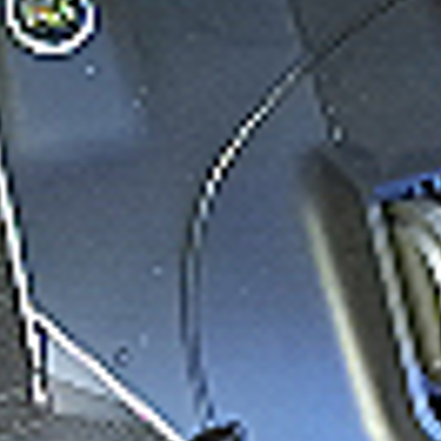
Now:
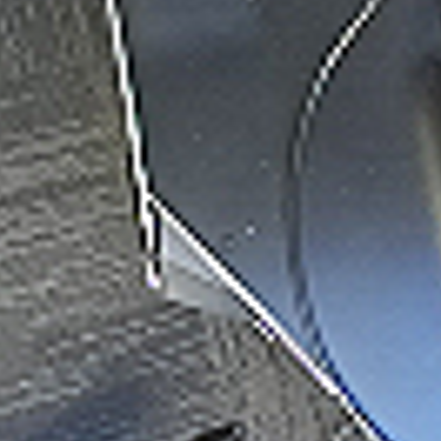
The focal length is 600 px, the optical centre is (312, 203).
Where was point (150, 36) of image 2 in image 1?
[30, 144]
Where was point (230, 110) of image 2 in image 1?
[120, 217]
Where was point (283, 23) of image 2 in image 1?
[171, 126]
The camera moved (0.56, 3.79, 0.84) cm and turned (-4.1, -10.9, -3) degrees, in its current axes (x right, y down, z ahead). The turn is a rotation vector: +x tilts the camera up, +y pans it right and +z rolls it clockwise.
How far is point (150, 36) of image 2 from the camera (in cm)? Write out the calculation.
Same point in image 1: (30, 144)
Lens distortion: small
Without the rotation = (30, 144) rotated by (4.1, 10.9, 3) degrees = (162, 95)
Disparity in y = 95 - 36 = 59 px
Pixels from centre = 95 - 203 = -108 px
Depth = (focal length · move down - pixels from centre · move ahead) / disparity = (600 · 3.79 - (-108) · 0.84) / 59 = (2274 - (-90.72)) / 59 = 2364.72 / 59 = 40.1 cm
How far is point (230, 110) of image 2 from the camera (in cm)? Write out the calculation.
Same point in image 1: (120, 217)
Lens distortion: small
Without the rotation = (120, 217) rotated by (4.1, 10.9, 3) degrees = (240, 167)
Disparity in y = 167 - 110 = 57 px
Pixels from centre = 167 - 203 = -36 px
Depth = (focal length · move down - pixels from centre · move ahead) / disparity = (600 · 3.79 - (-36) · 0.84) / 57 = (2274 - (-30.24)) / 57 = 2304.24 / 57 = 40.4 cm
